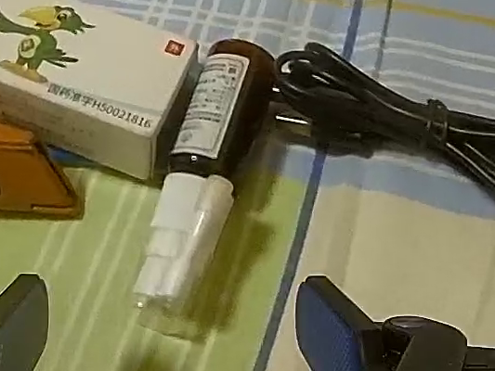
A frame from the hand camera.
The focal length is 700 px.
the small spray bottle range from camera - 20 cm
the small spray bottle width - 2 cm
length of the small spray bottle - 9 cm
